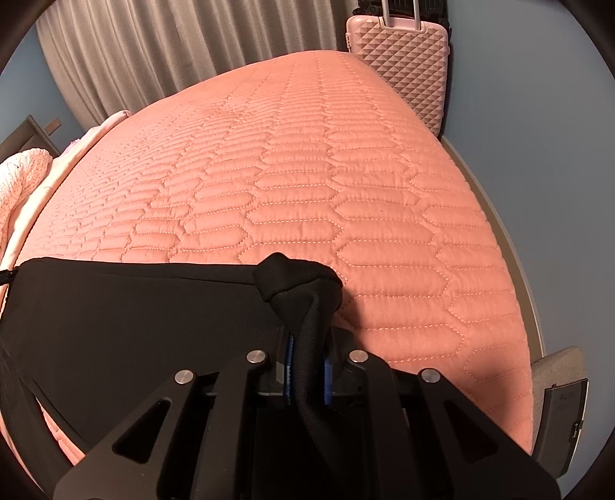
Prompt: How far away from the viewer does the surface at column 381, row 215 sit?
Response: 146 mm

Prompt: For the surface at column 219, row 220 and the surface at column 458, row 232, which is farther from the camera?
Response: the surface at column 219, row 220

Prompt: How far does the camera sit from the surface at column 261, row 200?
Response: 173 mm

